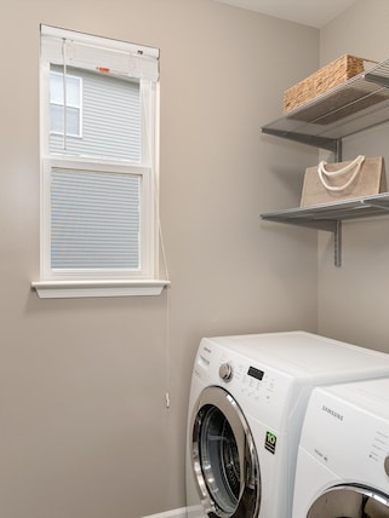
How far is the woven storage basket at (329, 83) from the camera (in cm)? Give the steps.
Endpoints: (284, 112), (374, 61)
True size: about 43.8 cm
Size in the image = sqrt((374 - 284)^2 + (112 - 61)^2) = 103 px
Focal length: about 370 px
Depth = focal length * true size / size in the image = 370 * 43.8 / 103 = 157.3 cm
